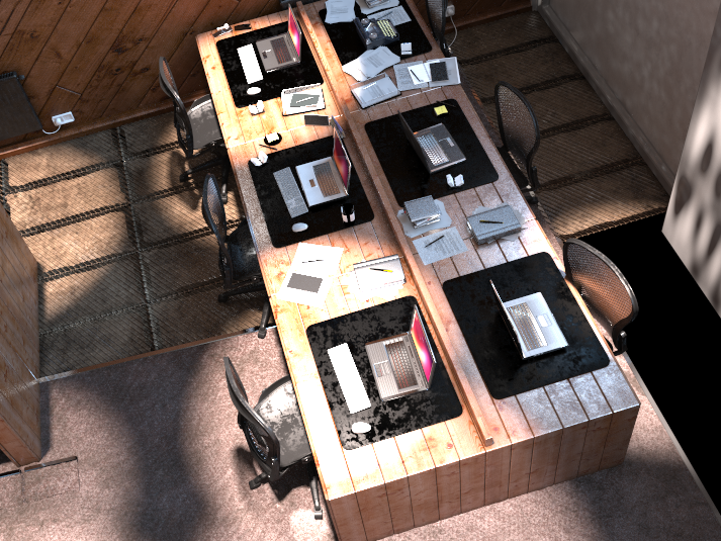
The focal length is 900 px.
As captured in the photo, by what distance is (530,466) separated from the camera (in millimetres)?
5081

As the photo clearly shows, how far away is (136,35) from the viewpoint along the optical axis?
7102 mm

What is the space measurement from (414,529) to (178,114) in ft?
11.0

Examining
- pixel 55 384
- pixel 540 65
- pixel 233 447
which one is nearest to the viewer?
pixel 233 447

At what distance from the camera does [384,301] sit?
212 inches

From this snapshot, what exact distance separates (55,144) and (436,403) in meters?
4.44

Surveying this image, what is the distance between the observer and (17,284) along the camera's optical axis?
6198 millimetres

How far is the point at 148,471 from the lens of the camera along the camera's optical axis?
5683 millimetres

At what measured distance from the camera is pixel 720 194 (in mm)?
5362

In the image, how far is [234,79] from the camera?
6.75 meters

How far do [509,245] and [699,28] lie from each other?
5.93 ft

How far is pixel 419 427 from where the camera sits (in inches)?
192

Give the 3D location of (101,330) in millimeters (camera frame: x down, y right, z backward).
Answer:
(431, -1865, -6387)

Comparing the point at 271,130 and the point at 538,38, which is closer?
the point at 271,130

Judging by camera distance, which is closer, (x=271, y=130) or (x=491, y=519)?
(x=491, y=519)

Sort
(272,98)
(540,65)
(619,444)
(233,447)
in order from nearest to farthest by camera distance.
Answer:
(619,444)
(233,447)
(272,98)
(540,65)

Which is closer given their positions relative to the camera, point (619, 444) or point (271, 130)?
point (619, 444)

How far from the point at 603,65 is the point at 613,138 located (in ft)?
2.06

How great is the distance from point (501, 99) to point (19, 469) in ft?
13.2

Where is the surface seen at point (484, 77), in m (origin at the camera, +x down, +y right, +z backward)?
(-1.63, 1.04, -7.57)

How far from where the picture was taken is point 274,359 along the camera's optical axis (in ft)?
20.0

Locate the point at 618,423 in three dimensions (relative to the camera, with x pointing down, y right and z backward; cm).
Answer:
(82, 139, -495)

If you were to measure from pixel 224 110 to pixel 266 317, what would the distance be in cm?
158
